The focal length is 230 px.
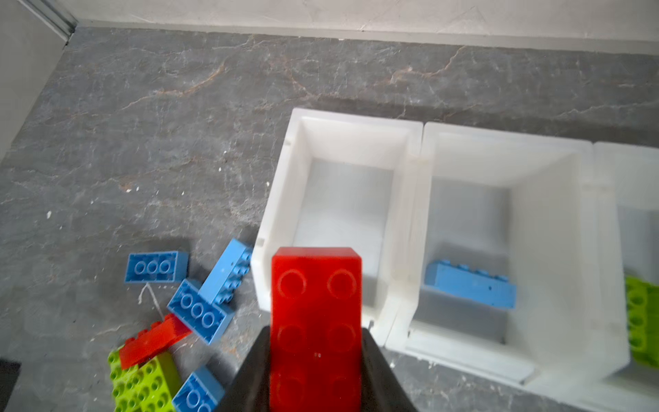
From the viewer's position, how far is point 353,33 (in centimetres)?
34.2

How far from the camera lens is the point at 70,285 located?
30.0 centimetres

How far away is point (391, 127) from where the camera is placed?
0.200 meters

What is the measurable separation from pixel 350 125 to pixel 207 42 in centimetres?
32.1

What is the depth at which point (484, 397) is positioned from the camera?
20.7 centimetres

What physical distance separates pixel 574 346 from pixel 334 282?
7.50 inches

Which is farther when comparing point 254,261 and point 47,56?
point 47,56

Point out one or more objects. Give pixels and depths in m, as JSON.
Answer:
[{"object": "red brick", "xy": [316, 285], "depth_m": 0.076}, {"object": "empty end bin", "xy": [285, 185], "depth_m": 0.206}]

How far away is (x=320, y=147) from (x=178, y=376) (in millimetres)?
279

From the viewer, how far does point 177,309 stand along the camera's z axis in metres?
0.248

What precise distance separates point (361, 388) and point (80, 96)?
567mm

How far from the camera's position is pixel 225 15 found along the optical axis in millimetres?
388

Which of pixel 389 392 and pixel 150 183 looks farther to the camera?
pixel 150 183

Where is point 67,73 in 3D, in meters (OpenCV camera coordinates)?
(-0.443, -0.221, 0.410)

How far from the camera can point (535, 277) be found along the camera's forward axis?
7.54 inches

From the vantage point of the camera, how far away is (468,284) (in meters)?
0.199

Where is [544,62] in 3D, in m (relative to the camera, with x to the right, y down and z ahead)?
(0.279, -0.164, 0.282)

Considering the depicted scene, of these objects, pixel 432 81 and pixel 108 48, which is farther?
pixel 108 48
